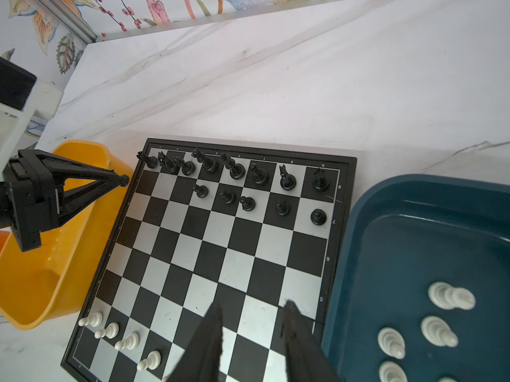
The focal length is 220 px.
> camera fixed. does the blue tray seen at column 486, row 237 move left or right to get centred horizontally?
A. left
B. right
A.
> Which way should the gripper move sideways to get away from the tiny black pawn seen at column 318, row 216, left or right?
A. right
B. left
B.
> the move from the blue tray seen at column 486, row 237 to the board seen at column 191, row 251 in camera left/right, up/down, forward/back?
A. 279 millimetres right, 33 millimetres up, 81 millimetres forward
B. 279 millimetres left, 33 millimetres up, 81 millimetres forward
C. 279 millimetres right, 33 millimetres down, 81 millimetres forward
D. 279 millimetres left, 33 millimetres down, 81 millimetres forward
D.
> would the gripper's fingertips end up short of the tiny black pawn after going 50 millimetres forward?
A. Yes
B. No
A.
